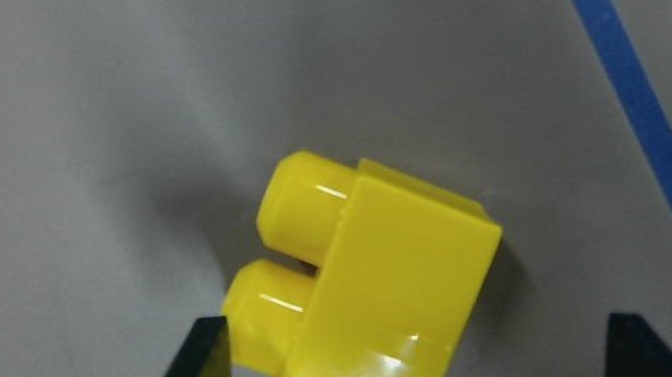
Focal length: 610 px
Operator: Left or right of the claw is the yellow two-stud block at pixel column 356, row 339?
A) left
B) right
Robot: A
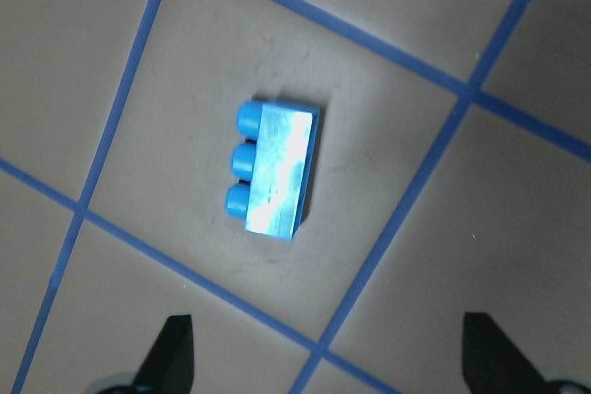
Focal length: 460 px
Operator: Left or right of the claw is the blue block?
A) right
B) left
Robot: B
